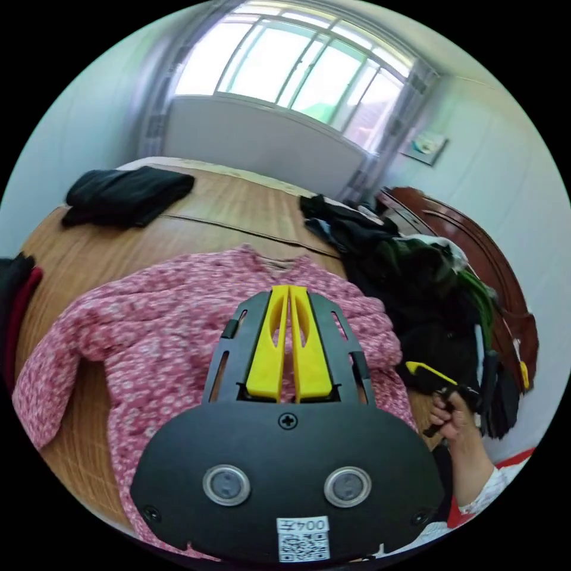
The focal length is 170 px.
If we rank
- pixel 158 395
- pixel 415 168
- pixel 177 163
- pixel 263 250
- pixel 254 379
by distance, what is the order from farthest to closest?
pixel 415 168 → pixel 177 163 → pixel 263 250 → pixel 158 395 → pixel 254 379

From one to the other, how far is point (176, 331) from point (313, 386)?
0.24 meters

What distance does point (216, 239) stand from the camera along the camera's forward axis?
444 mm

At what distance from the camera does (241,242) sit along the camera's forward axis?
1.577ft

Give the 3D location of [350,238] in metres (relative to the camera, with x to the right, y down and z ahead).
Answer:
(0.250, -0.215, 0.638)

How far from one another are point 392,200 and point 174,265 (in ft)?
6.09

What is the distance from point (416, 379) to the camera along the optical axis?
1.157 feet

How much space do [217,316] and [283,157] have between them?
71.34 inches

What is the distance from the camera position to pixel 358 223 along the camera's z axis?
2.268 ft

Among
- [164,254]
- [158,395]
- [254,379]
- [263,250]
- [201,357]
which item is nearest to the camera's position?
[254,379]

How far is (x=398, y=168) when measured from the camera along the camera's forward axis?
55.64 inches

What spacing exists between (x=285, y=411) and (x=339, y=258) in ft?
2.14

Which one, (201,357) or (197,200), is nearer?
(201,357)

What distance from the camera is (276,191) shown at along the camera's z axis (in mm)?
936

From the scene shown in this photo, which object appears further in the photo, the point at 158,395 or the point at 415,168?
the point at 415,168

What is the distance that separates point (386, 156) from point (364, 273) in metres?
2.03

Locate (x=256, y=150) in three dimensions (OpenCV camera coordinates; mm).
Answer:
(-314, -1388, 1287)

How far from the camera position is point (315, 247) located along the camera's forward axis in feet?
2.04

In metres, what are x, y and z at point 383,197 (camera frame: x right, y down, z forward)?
(1.005, -1.000, 1.448)

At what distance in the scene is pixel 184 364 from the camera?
198mm

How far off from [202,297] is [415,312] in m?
0.59

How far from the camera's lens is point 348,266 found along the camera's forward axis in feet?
2.03
